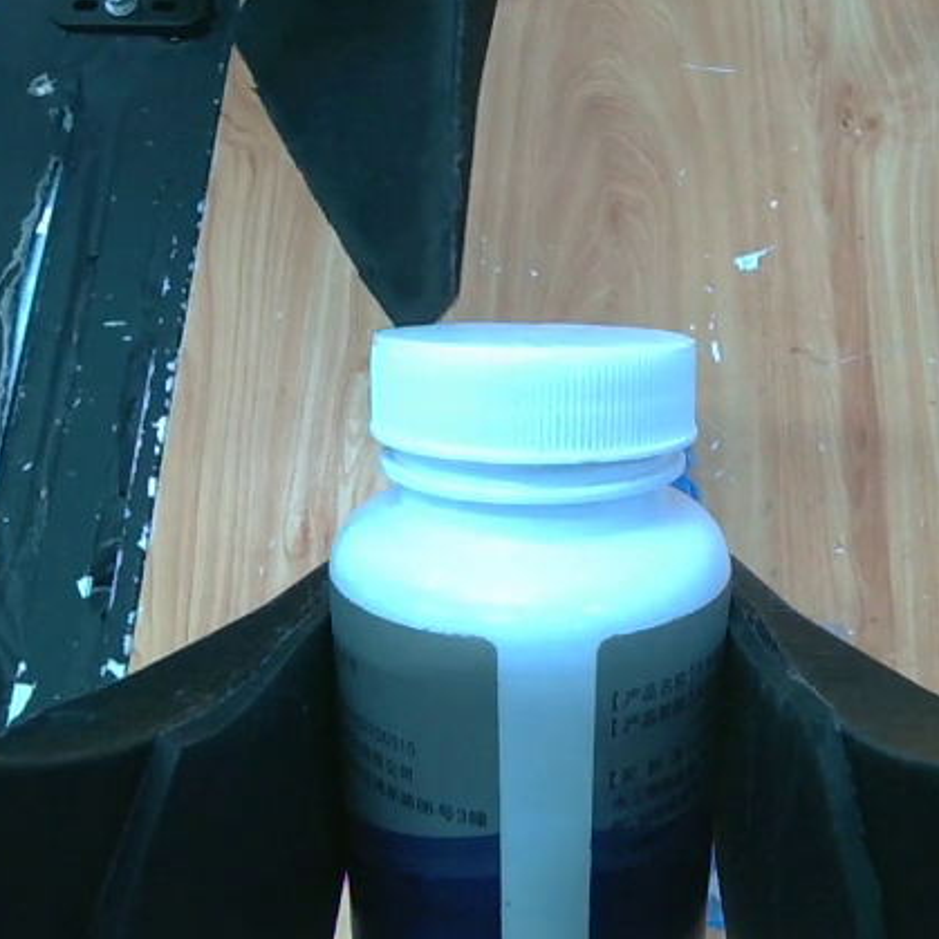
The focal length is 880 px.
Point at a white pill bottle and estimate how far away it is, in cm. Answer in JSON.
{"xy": [530, 590], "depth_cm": 8.9}
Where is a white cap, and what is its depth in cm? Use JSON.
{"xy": [465, 393], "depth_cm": 9.0}
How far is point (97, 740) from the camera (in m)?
0.068
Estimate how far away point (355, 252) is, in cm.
16.1
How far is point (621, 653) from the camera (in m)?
0.091
